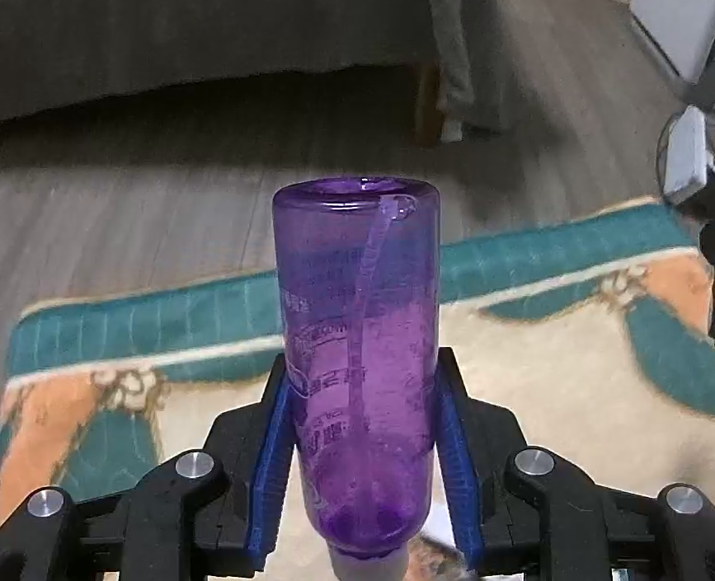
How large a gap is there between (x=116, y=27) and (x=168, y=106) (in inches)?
9.32

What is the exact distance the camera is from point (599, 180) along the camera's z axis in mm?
720

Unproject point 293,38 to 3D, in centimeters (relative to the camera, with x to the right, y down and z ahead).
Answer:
(-8.6, -33.2, 61.0)

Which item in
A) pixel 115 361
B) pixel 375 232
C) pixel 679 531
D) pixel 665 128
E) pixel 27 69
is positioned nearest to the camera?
pixel 679 531

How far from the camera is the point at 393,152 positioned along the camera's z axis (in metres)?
0.751

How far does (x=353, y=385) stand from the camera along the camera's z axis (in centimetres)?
10.1

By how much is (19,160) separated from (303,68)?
56.4cm

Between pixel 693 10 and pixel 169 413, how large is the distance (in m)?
1.120

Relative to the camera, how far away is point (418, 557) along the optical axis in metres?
0.238

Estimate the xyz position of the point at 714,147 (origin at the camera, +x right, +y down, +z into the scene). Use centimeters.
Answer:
(66.8, -25.1, 74.9)

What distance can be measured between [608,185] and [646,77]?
1.413ft

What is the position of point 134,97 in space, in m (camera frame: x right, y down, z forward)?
(-0.426, -0.357, 0.848)

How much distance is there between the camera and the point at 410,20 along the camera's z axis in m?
0.580

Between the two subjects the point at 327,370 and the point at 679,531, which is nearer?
the point at 679,531

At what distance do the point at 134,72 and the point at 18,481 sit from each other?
0.616m

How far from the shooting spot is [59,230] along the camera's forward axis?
2.185 ft

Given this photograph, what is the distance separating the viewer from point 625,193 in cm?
70.5

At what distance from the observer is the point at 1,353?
0.550 meters

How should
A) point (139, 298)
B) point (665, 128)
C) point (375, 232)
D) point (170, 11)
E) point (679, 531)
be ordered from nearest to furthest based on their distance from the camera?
point (679, 531), point (375, 232), point (139, 298), point (170, 11), point (665, 128)

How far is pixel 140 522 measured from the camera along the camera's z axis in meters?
0.067

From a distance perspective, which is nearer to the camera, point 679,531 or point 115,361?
point 679,531

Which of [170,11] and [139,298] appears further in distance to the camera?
[170,11]

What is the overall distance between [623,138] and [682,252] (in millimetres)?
561
